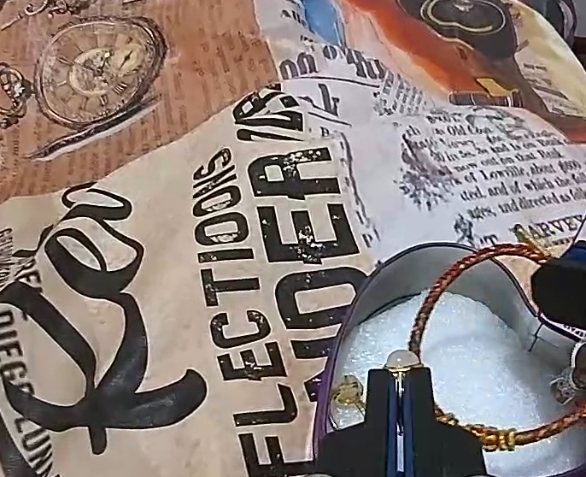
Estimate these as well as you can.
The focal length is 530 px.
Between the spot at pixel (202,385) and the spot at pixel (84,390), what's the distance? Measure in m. It comes to 0.056m.
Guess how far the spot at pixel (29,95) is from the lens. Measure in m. Maybe 0.419m.
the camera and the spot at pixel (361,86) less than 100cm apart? Yes.
